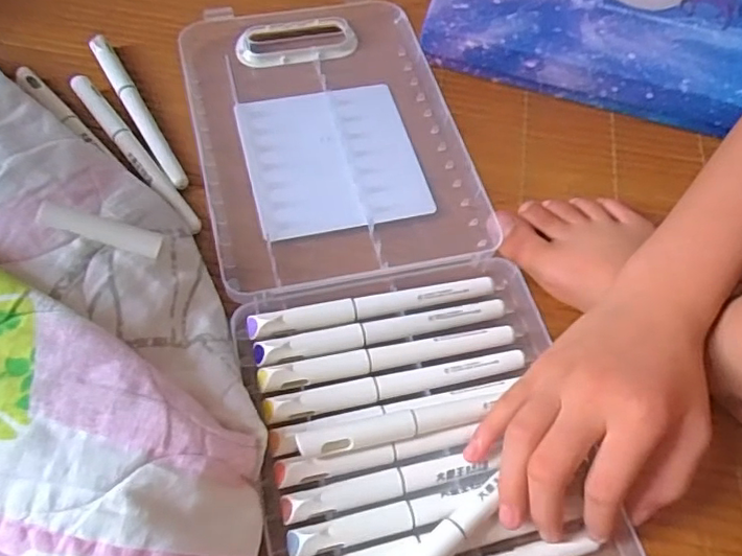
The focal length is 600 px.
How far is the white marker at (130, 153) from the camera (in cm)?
35.6
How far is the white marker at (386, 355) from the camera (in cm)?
30.0
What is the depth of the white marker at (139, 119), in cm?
36.9
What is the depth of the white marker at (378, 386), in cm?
28.8
